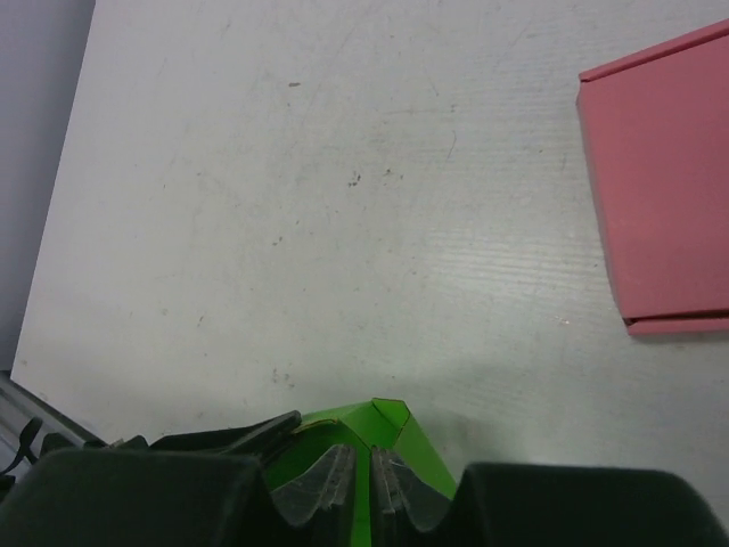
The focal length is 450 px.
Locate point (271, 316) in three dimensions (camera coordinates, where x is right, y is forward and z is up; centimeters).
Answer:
(-6.8, 33.8, -3.3)

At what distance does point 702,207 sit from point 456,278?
0.122 meters

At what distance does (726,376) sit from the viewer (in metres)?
0.193

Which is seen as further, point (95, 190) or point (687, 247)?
point (95, 190)

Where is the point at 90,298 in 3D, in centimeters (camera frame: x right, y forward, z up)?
(-29.6, 48.4, -2.8)

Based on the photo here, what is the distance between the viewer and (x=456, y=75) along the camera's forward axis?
282mm

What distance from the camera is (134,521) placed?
3.3 cm

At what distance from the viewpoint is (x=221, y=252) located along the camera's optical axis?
0.378 m

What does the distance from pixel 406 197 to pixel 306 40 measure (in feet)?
0.560

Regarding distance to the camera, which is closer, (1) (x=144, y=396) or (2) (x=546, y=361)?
(2) (x=546, y=361)

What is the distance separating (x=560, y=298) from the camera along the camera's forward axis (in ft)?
0.763

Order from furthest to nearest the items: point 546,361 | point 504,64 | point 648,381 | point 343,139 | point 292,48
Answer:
point 292,48 → point 343,139 → point 504,64 → point 546,361 → point 648,381

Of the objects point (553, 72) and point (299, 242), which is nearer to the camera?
point (553, 72)

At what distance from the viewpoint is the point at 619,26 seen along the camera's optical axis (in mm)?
235

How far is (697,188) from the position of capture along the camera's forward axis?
0.610 ft

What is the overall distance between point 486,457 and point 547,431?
36 millimetres

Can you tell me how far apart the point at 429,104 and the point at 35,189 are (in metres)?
0.572

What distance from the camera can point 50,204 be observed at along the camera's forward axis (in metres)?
0.569

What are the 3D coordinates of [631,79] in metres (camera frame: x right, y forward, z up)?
(0.124, 0.204, 0.089)

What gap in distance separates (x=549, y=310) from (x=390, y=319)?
0.095 metres

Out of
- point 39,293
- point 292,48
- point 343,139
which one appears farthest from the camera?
point 39,293

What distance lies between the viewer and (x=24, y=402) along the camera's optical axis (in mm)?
525

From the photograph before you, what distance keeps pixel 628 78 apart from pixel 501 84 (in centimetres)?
7.5
